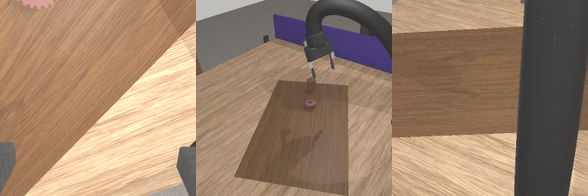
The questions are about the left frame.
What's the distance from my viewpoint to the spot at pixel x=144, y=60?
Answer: 0.327 m from the camera.
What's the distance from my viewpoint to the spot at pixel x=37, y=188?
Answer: 0.454 m from the camera.
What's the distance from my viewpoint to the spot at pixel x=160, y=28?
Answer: 0.303 m from the camera.
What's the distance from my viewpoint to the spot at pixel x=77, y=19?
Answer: 0.283 m from the camera.
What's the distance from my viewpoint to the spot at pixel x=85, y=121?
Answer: 0.375 m from the camera.
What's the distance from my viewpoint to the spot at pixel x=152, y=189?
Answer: 0.510 m from the camera.
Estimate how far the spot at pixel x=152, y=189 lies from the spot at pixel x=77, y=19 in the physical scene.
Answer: My estimate is 0.385 m.
